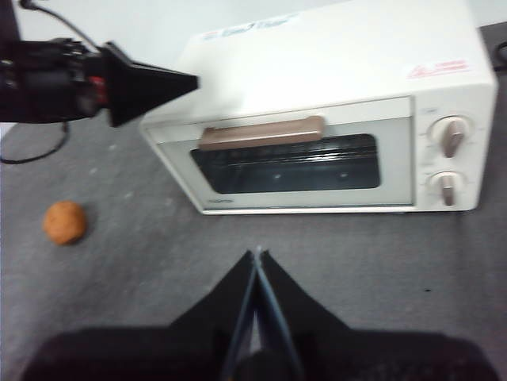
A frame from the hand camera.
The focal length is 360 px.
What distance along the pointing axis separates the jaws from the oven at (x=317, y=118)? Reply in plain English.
23.8 centimetres from the fingertips.

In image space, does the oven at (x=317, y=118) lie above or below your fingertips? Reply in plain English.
In the photo, the oven at (x=317, y=118) is above the fingertips.

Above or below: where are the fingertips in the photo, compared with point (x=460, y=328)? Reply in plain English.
In the photo, the fingertips are above point (x=460, y=328).

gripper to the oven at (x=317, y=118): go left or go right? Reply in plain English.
Right, that's it.

